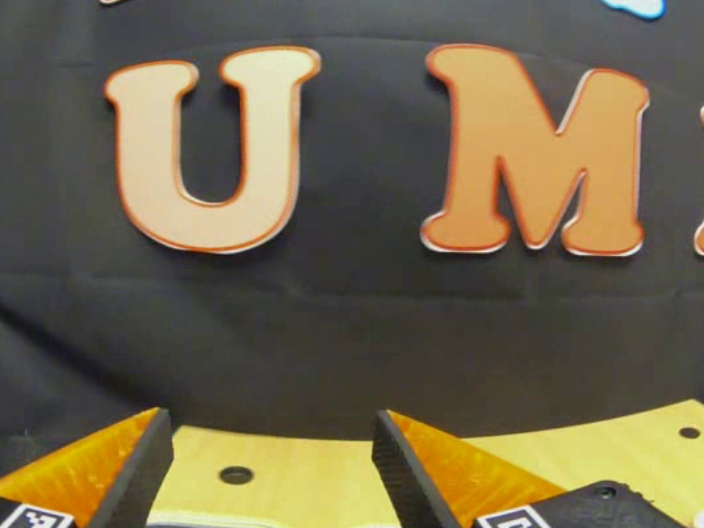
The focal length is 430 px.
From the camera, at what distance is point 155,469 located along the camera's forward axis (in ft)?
0.357

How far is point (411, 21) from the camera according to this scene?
0.440 m

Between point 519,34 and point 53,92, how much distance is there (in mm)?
664

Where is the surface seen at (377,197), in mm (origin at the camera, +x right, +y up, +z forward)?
(32, 90, 503)

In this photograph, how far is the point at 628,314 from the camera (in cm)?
47.4

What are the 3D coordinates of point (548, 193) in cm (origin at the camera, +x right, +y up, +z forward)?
(23.9, 9.0, 46.0)

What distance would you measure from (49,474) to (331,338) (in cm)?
48.2

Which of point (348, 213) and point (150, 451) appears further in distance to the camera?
point (348, 213)

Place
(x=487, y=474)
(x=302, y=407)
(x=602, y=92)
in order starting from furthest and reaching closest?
(x=302, y=407)
(x=602, y=92)
(x=487, y=474)

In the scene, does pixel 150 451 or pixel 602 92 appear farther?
pixel 602 92

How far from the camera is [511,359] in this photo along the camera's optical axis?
1.697 ft

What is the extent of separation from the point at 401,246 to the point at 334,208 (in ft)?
0.321

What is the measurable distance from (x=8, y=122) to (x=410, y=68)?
2.030ft

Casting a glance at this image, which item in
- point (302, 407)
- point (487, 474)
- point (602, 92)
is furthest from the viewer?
point (302, 407)

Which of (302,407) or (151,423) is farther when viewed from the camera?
(302,407)

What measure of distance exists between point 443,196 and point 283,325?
28.1 cm

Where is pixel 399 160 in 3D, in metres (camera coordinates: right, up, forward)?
(0.060, 0.138, 0.488)

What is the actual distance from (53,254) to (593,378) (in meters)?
0.825

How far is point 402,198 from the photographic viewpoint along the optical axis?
1.637ft

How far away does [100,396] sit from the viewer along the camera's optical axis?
24.17 inches

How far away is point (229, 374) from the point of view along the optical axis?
1.875ft

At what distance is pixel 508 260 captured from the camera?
492 millimetres

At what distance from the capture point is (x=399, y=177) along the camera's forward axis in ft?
1.619
